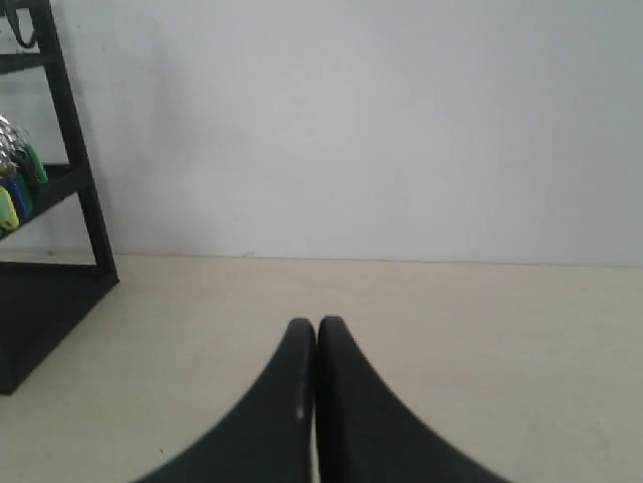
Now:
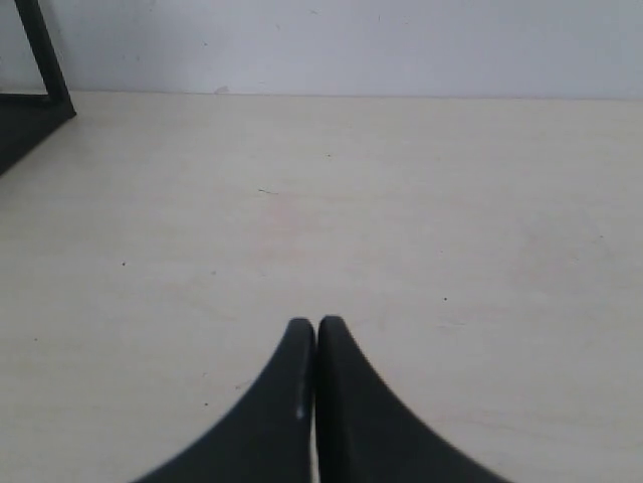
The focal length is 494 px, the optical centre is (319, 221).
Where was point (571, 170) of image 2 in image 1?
[571, 345]
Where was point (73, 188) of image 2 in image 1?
[119, 364]
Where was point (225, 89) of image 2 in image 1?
[253, 252]
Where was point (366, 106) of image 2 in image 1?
[379, 269]
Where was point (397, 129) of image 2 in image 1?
[409, 296]
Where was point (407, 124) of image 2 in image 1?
[418, 290]
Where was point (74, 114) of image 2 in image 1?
[118, 281]
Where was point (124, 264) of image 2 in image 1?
[165, 451]
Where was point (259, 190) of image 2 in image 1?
hidden
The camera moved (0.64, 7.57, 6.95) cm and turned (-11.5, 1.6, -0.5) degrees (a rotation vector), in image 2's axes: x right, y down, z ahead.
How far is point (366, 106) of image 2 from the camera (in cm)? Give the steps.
In image 1: (379, 269)
Lens distortion: small
With the camera's turn undone = (379, 269) rotated by (11.5, -1.6, 0.5) degrees = (365, 170)
Shift in y = 170 - 106 = 64 px
Pixels from centre = 170 - 221 = -51 px
Depth = (focal length × move down - pixels from centre × move ahead) / shift = (494 × 7.57 - (-51) × 6.95) / 64 = (3739.58 - (-354.45)) / 64 = 4094.03 / 64 = 64.0 cm
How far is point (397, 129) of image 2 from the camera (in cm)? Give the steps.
In image 1: (409, 296)
Lens distortion: small
With the camera's turn undone = (409, 296) rotated by (11.5, -1.6, 0.5) degrees = (394, 197)
Shift in y = 197 - 129 = 68 px
Pixels from centre = 197 - 221 = -24 px
Depth = (focal length × move down - pixels from centre × move ahead) / shift = (494 × 7.57 - (-24) × 6.95) / 68 = (3739.58 - (-166.8)) / 68 = 3906.38 / 68 = 57.4 cm
